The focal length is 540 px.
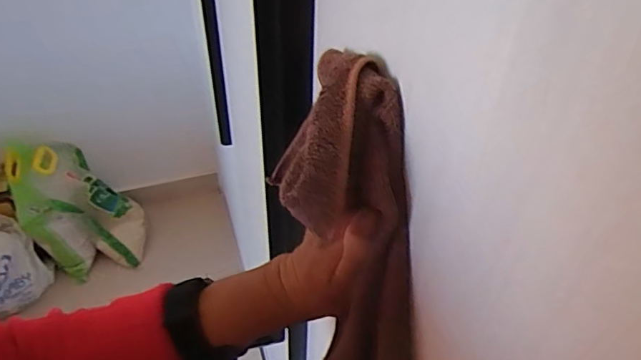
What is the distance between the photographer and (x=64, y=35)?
3.109 feet

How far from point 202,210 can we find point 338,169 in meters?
1.715

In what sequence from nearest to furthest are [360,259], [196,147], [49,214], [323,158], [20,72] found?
[323,158]
[360,259]
[20,72]
[49,214]
[196,147]

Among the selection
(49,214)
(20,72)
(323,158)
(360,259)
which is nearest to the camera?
(323,158)

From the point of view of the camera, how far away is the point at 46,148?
1592mm

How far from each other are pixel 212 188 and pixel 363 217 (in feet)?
5.478

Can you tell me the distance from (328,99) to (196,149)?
158.6cm

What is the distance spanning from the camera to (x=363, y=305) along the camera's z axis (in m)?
0.316

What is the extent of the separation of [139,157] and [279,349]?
89.7 cm

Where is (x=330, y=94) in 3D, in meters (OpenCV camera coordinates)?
(0.005, -0.040, 0.250)

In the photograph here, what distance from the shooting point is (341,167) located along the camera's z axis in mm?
238

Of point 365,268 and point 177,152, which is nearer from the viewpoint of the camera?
point 365,268

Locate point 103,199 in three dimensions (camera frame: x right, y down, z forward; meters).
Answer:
(-0.664, 0.059, 1.645)

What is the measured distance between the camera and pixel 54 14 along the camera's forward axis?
89.2cm

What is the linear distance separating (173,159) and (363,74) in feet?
5.391

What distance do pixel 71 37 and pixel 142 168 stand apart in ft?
3.059

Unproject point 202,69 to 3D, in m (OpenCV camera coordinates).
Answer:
(-0.241, -0.228, 1.101)

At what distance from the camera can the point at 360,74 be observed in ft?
0.819

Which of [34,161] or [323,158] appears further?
[34,161]

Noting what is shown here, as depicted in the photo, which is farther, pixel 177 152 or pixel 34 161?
pixel 177 152

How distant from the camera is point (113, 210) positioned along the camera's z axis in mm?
1669

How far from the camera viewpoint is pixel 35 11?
0.887 m

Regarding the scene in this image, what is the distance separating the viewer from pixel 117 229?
1.715 m
